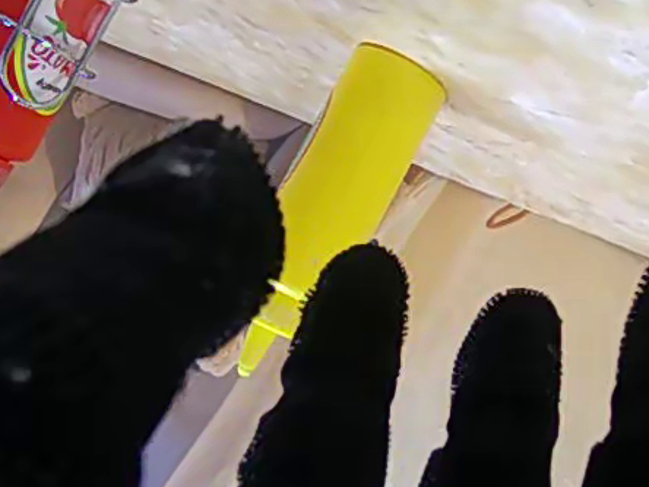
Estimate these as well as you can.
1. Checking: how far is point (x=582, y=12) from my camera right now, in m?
0.225 meters.
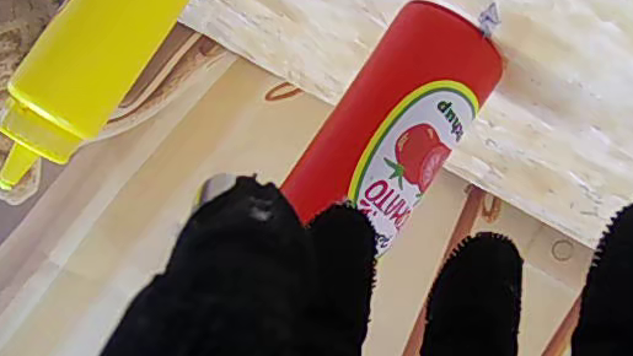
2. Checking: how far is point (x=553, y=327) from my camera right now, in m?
0.435 meters.
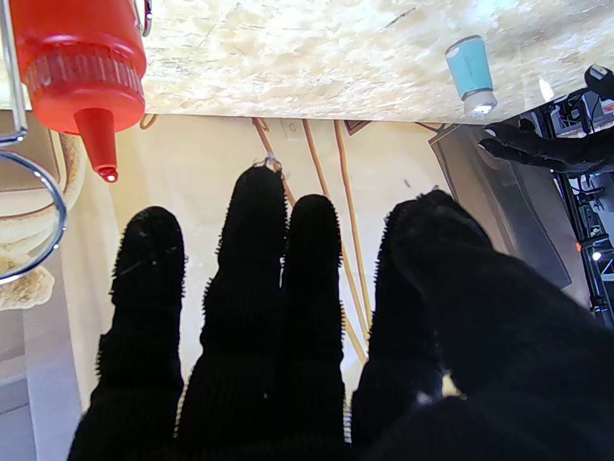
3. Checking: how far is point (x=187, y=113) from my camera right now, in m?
0.452 meters.
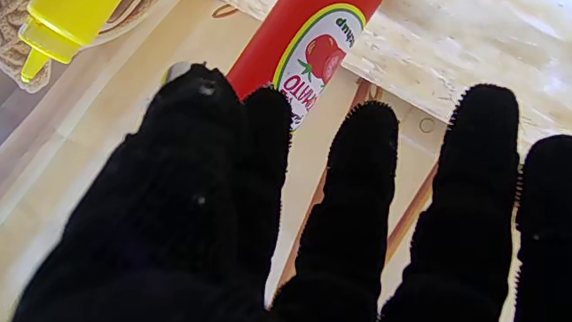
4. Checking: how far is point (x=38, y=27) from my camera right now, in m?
0.318 meters.
